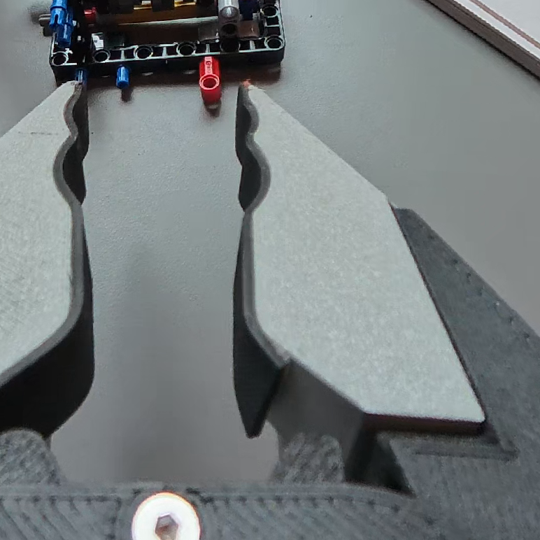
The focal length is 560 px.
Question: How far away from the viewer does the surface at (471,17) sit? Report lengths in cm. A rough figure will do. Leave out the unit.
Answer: 21

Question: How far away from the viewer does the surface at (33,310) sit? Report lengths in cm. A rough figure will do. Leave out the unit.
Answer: 7

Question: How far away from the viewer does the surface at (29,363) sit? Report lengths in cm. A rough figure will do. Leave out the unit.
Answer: 7

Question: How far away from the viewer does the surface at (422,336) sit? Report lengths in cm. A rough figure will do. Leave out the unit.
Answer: 8

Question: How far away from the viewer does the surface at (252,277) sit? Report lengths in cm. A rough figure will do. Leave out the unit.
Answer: 8

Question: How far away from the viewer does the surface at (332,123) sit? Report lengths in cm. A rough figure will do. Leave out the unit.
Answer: 20

